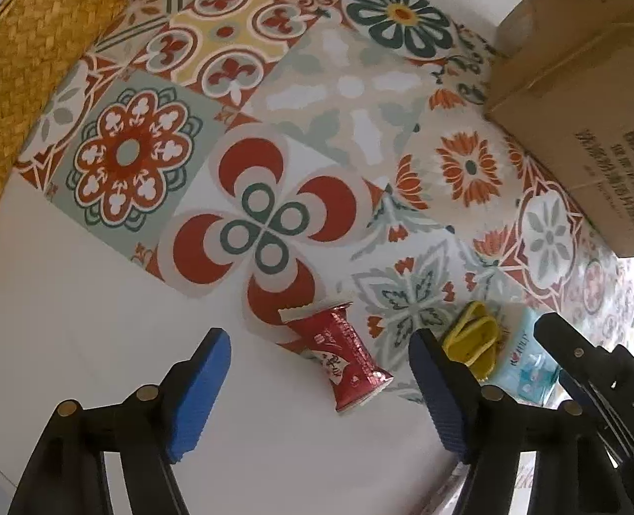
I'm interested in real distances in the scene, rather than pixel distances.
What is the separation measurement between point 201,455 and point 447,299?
0.570ft

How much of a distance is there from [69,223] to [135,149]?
59mm

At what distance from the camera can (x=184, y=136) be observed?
0.149m

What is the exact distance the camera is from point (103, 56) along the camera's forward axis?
0.139m

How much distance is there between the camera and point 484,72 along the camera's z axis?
18.8 cm

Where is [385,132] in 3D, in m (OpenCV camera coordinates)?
(0.041, -0.074, 0.168)

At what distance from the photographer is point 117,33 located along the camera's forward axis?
0.460ft

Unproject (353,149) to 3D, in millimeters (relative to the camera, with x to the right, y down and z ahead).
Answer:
(20, -61, 164)

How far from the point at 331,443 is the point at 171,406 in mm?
120

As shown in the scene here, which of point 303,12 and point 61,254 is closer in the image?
point 61,254

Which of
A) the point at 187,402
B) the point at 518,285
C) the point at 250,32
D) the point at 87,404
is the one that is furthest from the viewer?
the point at 518,285

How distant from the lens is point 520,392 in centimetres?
14.9

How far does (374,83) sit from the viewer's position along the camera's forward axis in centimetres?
16.9

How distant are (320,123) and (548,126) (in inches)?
6.10

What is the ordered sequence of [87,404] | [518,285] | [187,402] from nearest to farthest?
[187,402] < [87,404] < [518,285]

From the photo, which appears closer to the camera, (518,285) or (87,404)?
(87,404)

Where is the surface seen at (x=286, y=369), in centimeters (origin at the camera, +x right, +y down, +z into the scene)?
(-1.6, 5.9, 15.3)

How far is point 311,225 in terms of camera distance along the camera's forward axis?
0.519ft

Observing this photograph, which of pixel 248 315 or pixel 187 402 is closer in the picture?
pixel 187 402

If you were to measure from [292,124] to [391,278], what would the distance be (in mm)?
102

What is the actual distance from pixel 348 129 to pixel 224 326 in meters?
0.128

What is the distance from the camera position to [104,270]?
0.138 m

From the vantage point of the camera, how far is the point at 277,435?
15.0 cm
